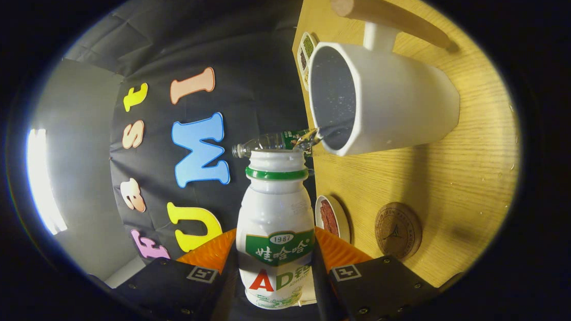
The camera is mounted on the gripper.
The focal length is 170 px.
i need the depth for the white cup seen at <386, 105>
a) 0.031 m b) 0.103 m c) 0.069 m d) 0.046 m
c) 0.069 m
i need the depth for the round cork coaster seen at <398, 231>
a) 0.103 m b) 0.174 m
b) 0.174 m
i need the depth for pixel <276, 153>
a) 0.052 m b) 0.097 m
b) 0.097 m
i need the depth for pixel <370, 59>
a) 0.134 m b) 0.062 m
b) 0.062 m
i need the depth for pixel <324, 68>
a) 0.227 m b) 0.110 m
b) 0.110 m
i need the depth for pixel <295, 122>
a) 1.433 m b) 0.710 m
b) 0.710 m
